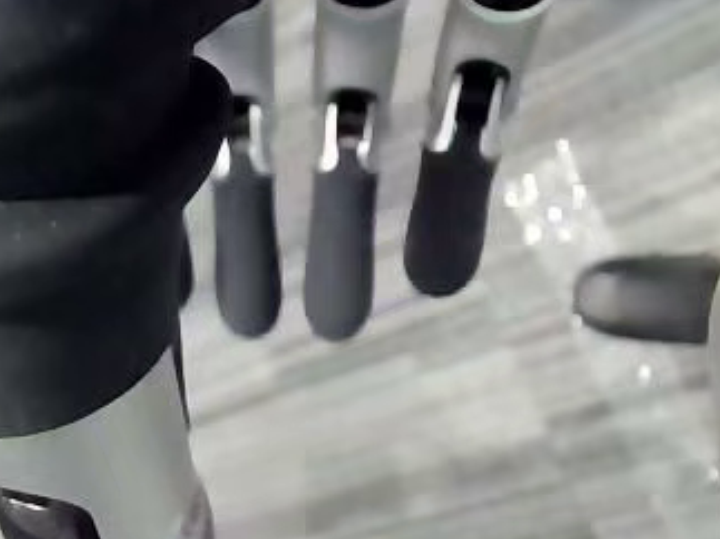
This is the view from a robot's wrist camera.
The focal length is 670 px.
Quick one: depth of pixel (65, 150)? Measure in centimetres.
Approx. 5.8 cm

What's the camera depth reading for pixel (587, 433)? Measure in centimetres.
Approx. 60.7 cm

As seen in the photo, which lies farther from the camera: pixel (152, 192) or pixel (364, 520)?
Pixel (364, 520)

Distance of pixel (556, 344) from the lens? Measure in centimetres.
Approx. 61.0 cm

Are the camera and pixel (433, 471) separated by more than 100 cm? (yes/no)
No

